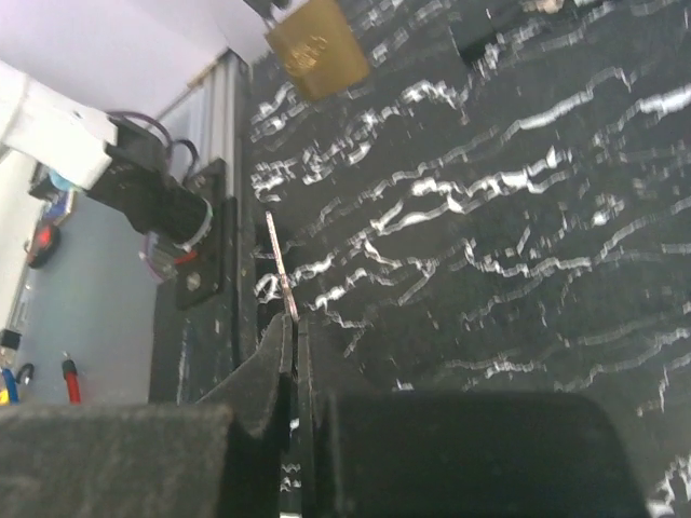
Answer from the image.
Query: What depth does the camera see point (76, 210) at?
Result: 82.8 cm, roughly.
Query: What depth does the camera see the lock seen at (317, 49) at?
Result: 26.4 cm, roughly.
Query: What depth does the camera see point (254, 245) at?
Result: 48.1 cm, roughly.
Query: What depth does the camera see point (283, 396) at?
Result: 8.3 cm, roughly.
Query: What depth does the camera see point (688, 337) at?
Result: 24.9 cm, roughly.
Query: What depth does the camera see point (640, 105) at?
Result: 31.4 cm, roughly.
